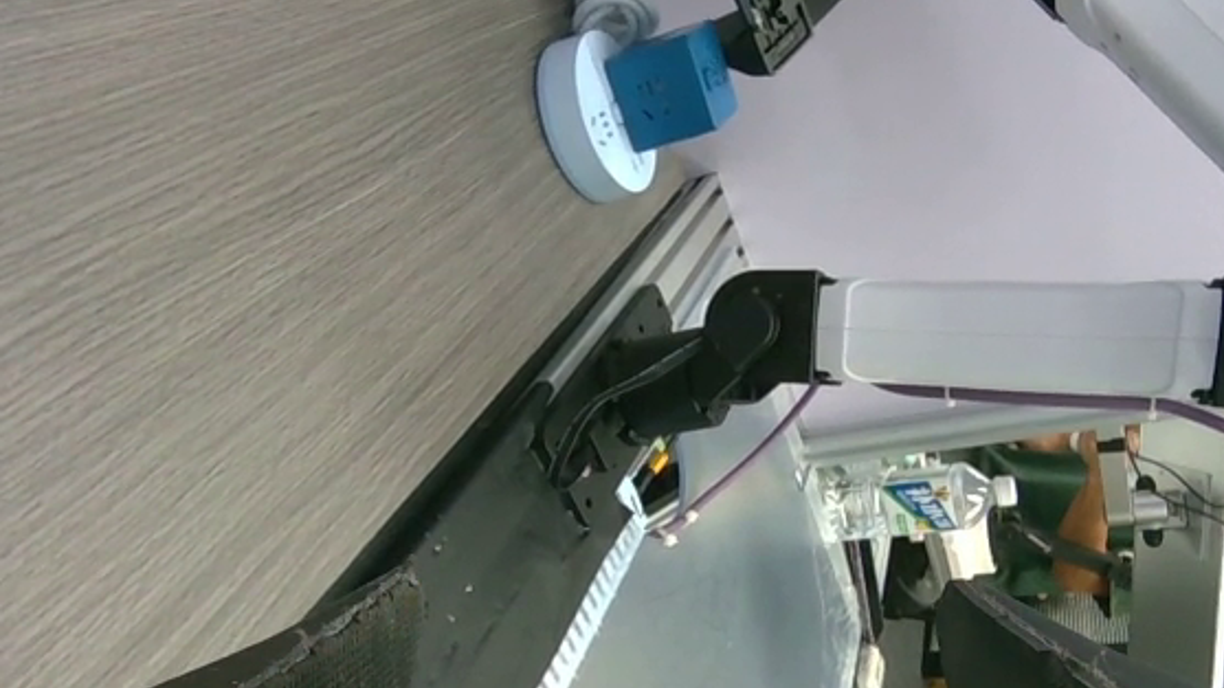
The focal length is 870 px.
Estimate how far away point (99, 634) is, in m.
0.257
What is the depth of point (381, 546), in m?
0.367
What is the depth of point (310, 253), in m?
0.349
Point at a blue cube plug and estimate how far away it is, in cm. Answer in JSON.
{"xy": [671, 82], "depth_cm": 53.8}
